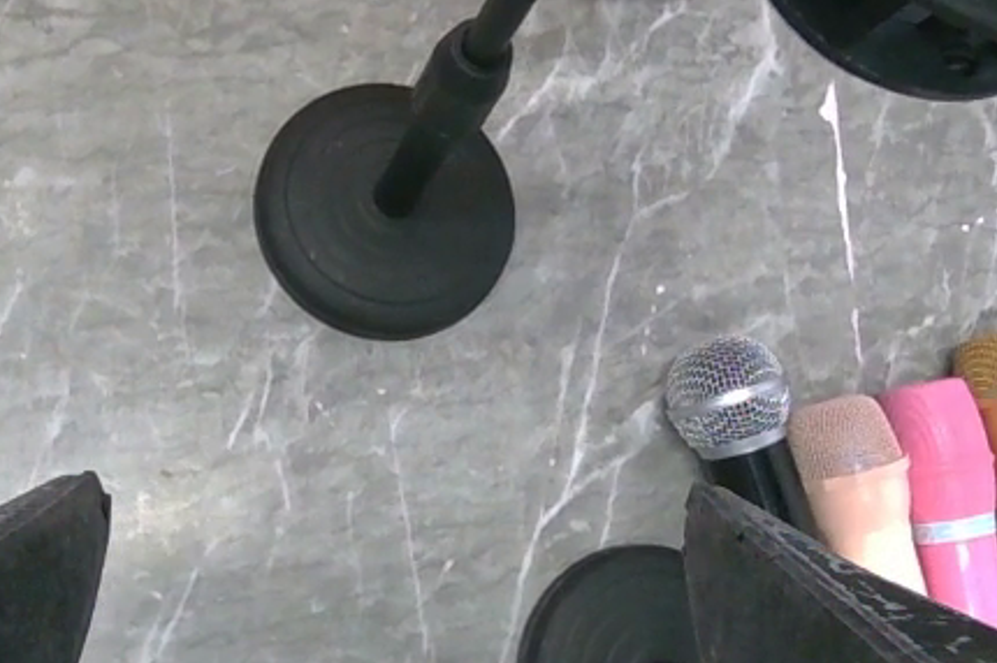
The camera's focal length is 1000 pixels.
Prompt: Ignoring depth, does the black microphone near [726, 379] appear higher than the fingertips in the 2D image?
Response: yes

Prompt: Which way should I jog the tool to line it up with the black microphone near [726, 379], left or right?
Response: right

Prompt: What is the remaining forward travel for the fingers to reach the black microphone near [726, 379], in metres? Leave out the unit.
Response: 0.176

